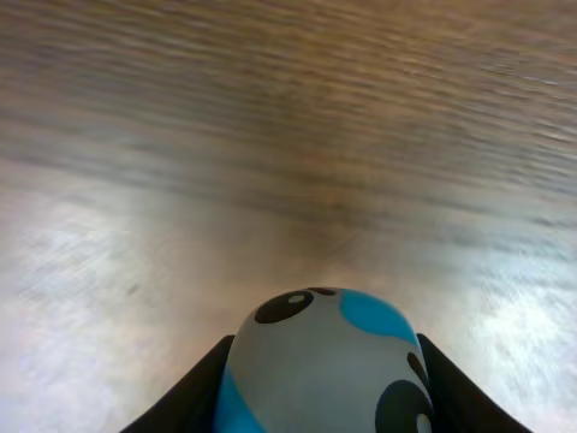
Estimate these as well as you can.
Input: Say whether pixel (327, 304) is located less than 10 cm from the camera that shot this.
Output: yes
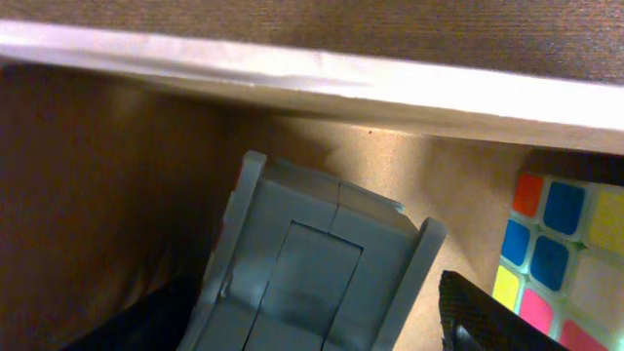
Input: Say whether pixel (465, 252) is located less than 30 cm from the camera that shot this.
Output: yes
